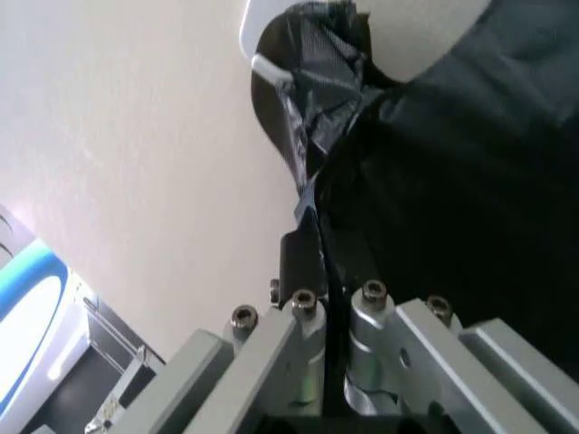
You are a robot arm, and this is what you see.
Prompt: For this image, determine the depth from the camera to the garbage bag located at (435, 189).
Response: The garbage bag located at (435, 189) sits about 14.2 centimetres away.

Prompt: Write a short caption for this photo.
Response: Robot gripper at a black plastic bag

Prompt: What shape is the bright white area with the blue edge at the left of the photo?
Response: It has a curved, rounded outline, though part of it is cut off by the edge of the photo.

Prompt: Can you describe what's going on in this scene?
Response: A metal gripper reaches in from the bottom of the photo, with its jaws at a gathered piece of thin black plastic that looks like a bag. The plastic spreads out to the right, and a plain pale surface fills much of the background. Something blue and white is partly visible at the lower left.

